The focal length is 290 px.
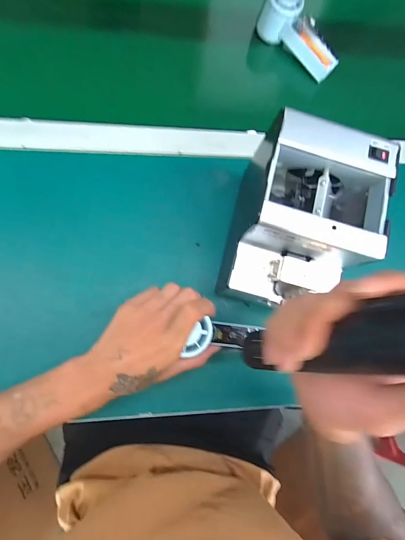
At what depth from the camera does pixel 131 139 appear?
407 millimetres

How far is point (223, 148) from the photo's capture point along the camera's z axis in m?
0.40

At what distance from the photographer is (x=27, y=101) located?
525 mm

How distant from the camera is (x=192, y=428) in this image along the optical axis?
1.751 feet

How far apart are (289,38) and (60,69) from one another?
17.89 inches

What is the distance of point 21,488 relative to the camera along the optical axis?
0.73 meters

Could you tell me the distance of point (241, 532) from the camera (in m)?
0.30

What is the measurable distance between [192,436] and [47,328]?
2.371 ft

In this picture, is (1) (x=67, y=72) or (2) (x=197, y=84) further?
(2) (x=197, y=84)

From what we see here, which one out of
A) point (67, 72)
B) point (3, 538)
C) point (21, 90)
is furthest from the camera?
point (3, 538)

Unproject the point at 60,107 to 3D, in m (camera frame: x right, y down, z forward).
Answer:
(-0.294, -0.335, 0.569)

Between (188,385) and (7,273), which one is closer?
(188,385)

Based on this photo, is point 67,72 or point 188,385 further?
point 67,72

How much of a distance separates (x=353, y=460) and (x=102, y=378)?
0.772ft

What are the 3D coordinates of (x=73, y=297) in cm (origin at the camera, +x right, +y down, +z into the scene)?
(-44.1, 9.4, 97.1)

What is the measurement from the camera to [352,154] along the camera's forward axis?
285 mm

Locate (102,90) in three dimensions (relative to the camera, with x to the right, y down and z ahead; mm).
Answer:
(-226, -405, 621)

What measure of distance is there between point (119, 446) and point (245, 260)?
14.97 inches

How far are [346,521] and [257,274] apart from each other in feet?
0.85

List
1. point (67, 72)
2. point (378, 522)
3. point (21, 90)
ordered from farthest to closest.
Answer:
1. point (67, 72)
2. point (21, 90)
3. point (378, 522)

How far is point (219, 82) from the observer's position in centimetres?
71.2

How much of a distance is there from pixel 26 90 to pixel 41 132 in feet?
0.71
